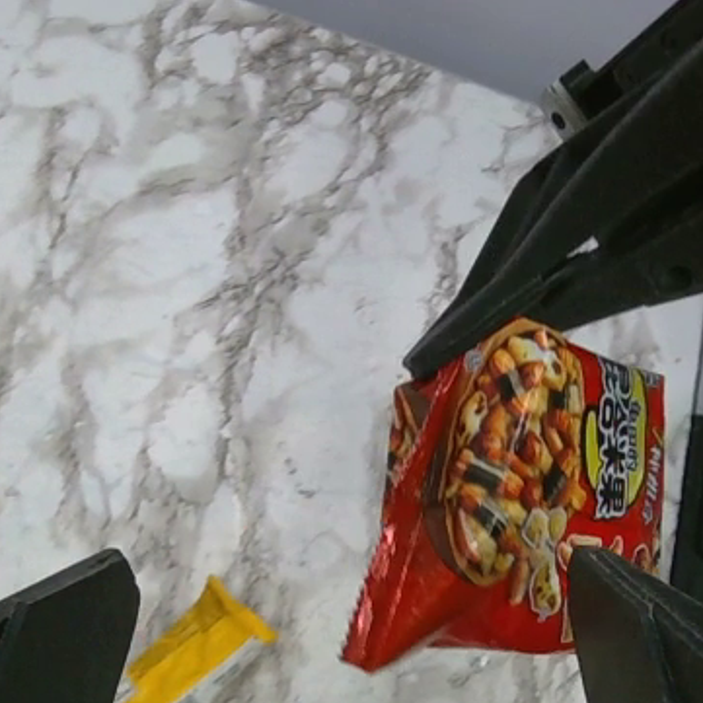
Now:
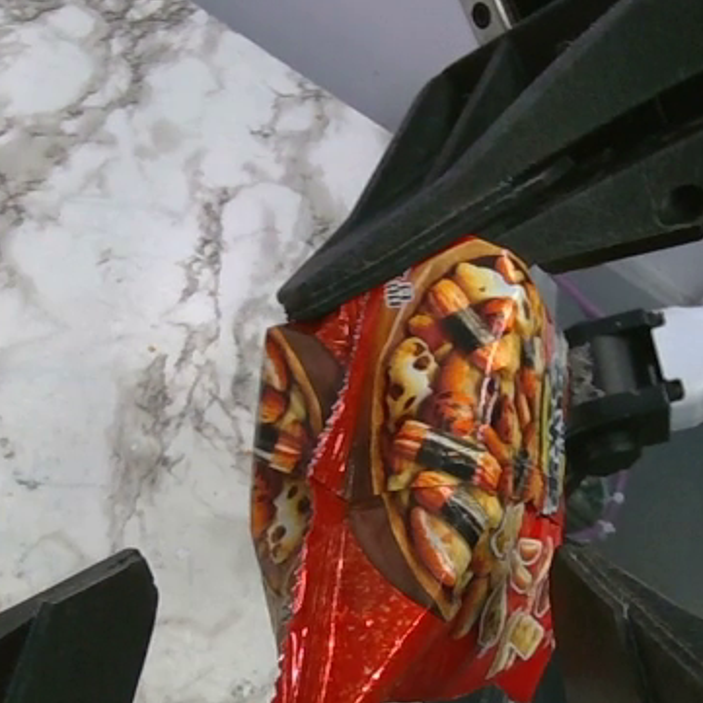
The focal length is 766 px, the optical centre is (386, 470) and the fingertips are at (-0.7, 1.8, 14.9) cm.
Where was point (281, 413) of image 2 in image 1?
[398, 445]
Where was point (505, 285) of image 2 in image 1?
[539, 351]
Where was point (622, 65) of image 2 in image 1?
[606, 189]
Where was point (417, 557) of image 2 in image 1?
[455, 541]
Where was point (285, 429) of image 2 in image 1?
[399, 455]
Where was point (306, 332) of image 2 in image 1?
[417, 388]
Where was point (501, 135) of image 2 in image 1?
[526, 249]
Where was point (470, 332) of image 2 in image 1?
[512, 386]
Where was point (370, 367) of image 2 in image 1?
[449, 412]
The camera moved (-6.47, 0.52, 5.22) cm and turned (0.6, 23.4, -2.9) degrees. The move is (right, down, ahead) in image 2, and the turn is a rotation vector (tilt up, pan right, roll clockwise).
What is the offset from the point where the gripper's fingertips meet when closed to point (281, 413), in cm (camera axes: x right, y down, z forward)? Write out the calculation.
Match in image 1: (398, 445)
Lens distortion: small
Corrected for the turn = (398, 445) rotated by (-0.6, -23.4, 2.9) degrees = (70, 444)
Parallax in x = 70 - 281 = -211 px
Pixels from centre = 70 - 386 = -316 px
Depth = (focal length * move right - pixels from centre * move ahead) / parallax = (766 * (-6.47) - (-316) * 5.22) / (-211) = (-4956.02 - (-1649.52)) / (-211) = -3306.5 / (-211) = 15.7 cm
Right of the camera = (x - centre x) * depth / focal length = (281 - 386) * 15.7 / 766 = -2.2 cm
Down from the camera = (y - centre y) * depth / focal length = (413 - 470) * 15.7 / 766 = -1.2 cm
From the fingertips = (right, down, depth) - fingertips = (-2.2, -1.2, 15.7) - (-0.7, 1.8, 14.9) = (-1.5, -3.0, 0.8) cm
Would closing now pinch that exact spot? no
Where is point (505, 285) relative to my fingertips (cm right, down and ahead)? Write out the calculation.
Match in image 1: (539, 351)
Lens distortion: small
Corrected for the turn = (539, 351) rotated by (-0.6, -23.4, 2.9) degrees = (228, 359)
Parallax in x = 228 - 505 = -277 px
Pixels from centre = 228 - 386 = -158 px
Depth = (focal length * move right - pixels from centre * move ahead) / parallax = (766 * (-6.47) - (-158) * 5.22) / (-277) = (-4956.02 - (-824.76)) / (-277) = -4131.26 / (-277) = 14.9 cm
Right of the camera = (x - centre x) * depth / focal length = (505 - 386) * 14.9 / 766 = 2.3 cm
Down from the camera = (y - centre y) * depth / focal length = (285 - 470) * 14.9 / 766 = -3.6 cm
From the fingertips = (right, down, depth) - fingertips = (2.3, -3.6, 14.9) - (-0.7, 1.8, 14.9) = (3.0, -5.4, 0.0) cm
Would closing now pinch that exact spot? no
